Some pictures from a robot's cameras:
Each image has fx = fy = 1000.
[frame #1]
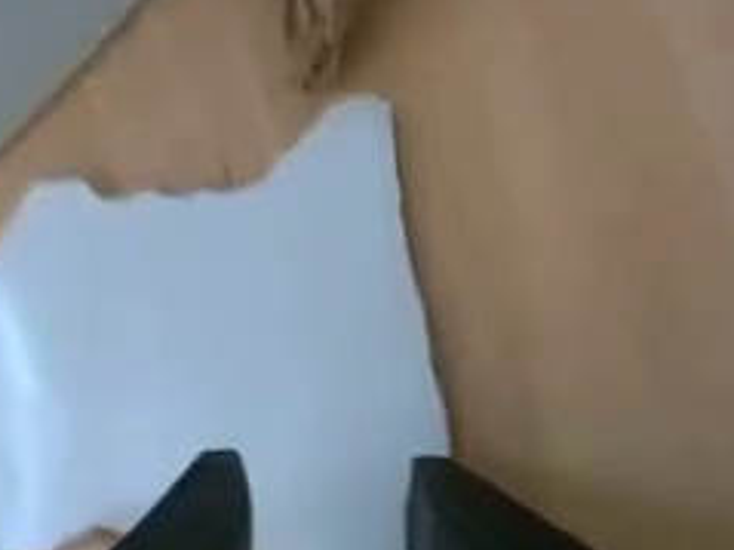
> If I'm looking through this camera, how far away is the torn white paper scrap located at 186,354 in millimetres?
137 mm.
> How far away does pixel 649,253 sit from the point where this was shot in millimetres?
106 mm.
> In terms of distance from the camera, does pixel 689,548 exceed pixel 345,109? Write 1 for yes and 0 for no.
0
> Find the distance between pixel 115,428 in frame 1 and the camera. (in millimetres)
143 mm.
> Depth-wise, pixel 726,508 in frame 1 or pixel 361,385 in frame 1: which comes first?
Pixel 726,508 in frame 1.
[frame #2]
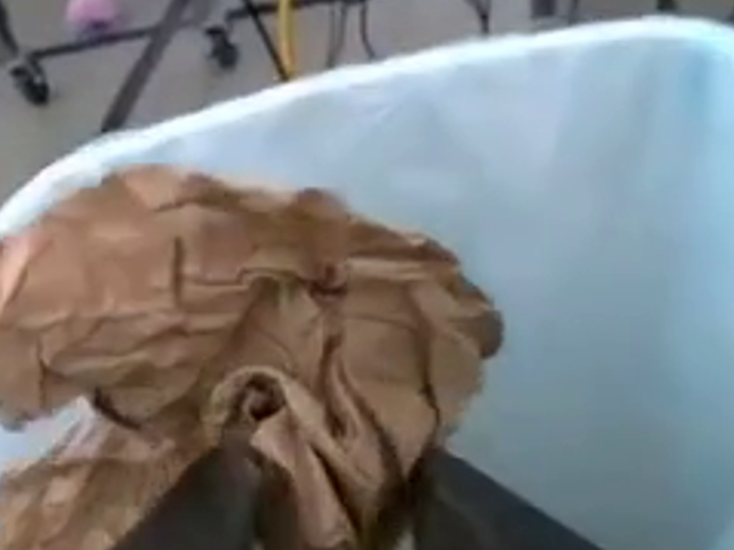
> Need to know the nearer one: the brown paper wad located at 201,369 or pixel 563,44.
The brown paper wad located at 201,369.
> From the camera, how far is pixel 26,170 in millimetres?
2460 mm.
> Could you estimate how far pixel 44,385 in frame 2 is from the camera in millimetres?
103 mm.
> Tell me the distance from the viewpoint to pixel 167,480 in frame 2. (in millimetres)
106 mm.
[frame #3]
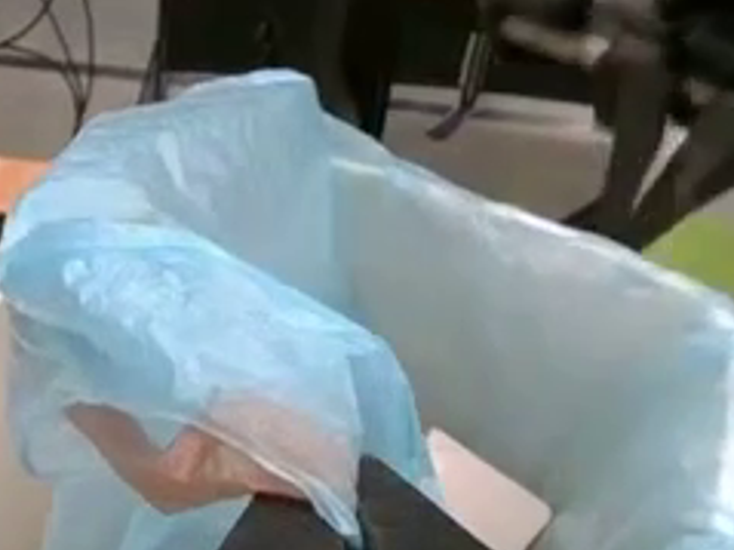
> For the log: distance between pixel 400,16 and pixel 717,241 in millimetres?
492 mm.
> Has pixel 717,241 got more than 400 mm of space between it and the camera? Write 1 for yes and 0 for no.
1
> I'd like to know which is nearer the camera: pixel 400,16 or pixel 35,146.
Pixel 400,16.
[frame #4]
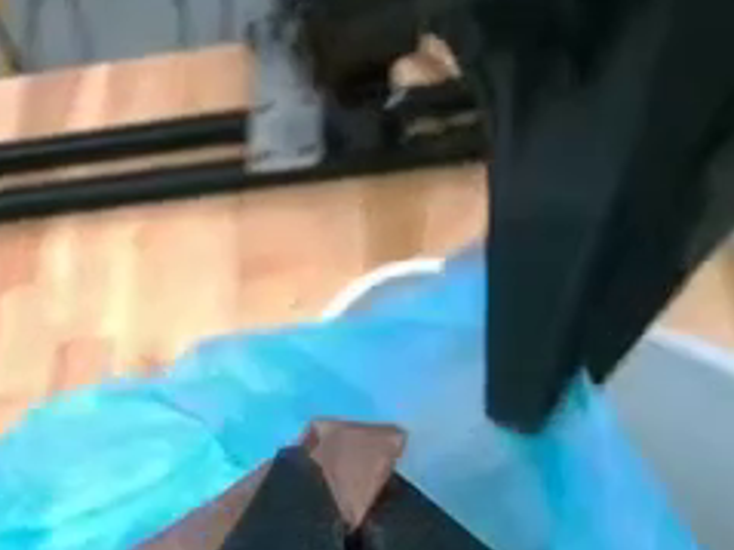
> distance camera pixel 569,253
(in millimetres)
174 mm.
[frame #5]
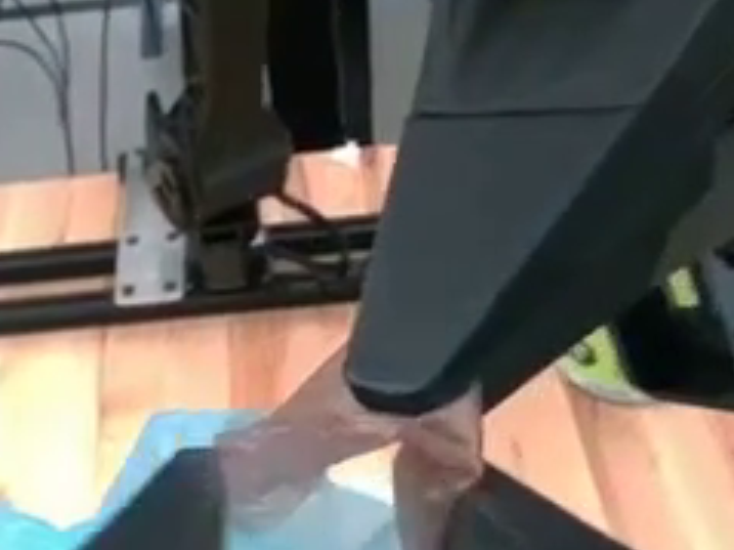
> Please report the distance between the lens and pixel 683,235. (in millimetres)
127 mm.
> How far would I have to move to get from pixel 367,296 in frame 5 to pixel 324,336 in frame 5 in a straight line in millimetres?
610 mm.
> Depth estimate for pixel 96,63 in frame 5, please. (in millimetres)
2423 mm.
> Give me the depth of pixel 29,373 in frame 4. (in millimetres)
664 mm.
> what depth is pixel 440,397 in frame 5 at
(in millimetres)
103 mm.
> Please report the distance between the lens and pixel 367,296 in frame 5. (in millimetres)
112 mm.
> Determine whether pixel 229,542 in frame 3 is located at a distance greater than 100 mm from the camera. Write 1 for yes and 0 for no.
0
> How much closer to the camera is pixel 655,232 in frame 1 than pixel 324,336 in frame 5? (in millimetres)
614 mm.
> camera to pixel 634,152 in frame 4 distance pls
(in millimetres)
170 mm.
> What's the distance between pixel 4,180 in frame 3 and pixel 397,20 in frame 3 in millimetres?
394 mm.
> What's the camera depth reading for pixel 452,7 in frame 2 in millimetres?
2461 mm.
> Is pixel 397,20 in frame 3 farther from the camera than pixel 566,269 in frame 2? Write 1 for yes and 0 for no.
1
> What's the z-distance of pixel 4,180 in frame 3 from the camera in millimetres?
799 mm.
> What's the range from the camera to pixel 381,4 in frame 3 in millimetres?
939 mm.
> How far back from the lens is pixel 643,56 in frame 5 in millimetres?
113 mm.
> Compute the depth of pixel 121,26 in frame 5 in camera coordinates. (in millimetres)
2549 mm.
